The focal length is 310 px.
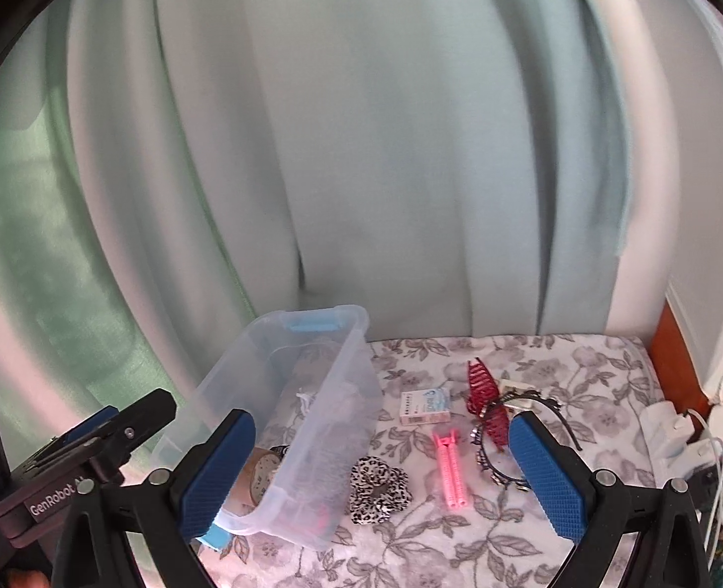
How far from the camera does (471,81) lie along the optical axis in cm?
24.5

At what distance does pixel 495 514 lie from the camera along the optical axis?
0.804 ft

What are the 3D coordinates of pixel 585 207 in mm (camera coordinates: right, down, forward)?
(266, -112, 285)

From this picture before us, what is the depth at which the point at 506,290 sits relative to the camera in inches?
15.55

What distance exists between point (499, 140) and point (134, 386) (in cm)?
61.2

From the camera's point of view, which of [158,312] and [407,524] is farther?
[158,312]

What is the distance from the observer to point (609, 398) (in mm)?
300

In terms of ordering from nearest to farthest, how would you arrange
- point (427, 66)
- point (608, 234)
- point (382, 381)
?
point (427, 66)
point (608, 234)
point (382, 381)

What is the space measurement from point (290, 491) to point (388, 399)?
0.269 m

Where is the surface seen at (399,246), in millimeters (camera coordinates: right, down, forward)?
(52, -66, 414)

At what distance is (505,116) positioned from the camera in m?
0.255

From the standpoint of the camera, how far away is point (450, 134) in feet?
0.992

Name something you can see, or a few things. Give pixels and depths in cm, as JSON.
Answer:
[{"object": "leopard scrunchie", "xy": [379, 489], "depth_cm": 31.0}, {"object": "floral cloth", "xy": [473, 558], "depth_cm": 20.9}]

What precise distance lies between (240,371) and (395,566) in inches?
13.43

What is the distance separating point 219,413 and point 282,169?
343 mm

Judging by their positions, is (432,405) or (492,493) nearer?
(492,493)

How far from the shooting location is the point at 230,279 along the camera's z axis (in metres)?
0.469

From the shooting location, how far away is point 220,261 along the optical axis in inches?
17.66
